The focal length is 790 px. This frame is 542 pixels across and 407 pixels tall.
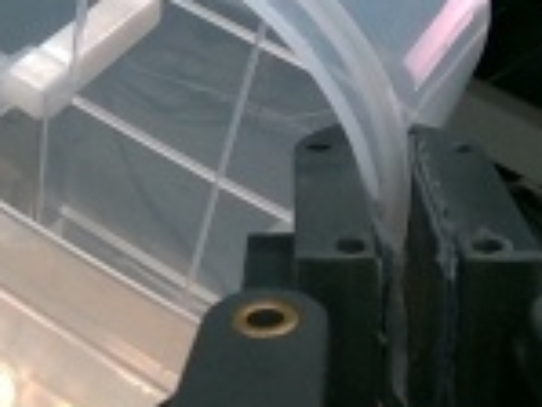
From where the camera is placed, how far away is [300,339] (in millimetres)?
68

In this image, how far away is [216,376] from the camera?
0.064 metres

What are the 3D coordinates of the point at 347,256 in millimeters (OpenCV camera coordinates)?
(8, 5, 79)

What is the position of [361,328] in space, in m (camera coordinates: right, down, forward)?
(0.009, 0.012, 0.080)

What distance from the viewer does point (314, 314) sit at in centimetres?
7.2

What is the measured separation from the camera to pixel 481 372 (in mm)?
79

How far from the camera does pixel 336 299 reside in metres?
0.079

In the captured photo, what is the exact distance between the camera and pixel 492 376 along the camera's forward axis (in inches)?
3.12

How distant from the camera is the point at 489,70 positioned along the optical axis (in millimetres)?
1787

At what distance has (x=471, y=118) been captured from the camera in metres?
1.602

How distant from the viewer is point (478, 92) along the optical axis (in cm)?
158.4
